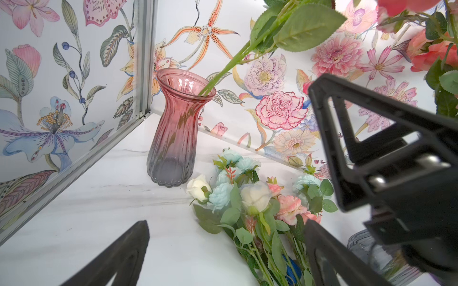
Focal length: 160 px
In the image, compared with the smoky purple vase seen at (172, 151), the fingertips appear lower.
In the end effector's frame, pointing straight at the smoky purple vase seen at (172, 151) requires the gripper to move down.
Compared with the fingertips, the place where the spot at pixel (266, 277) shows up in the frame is lower.
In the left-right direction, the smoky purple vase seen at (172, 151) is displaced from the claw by 10.5 centimetres to the left.
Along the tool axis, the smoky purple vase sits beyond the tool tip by 20.7 centimetres.
